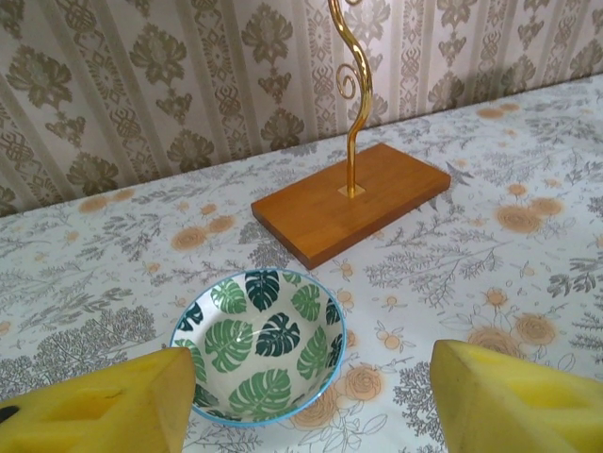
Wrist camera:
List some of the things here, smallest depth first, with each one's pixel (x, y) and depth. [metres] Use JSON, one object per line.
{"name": "leaf pattern bowl", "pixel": [265, 344], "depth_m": 0.298}
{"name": "gold stand wooden base", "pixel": [316, 220], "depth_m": 0.401}

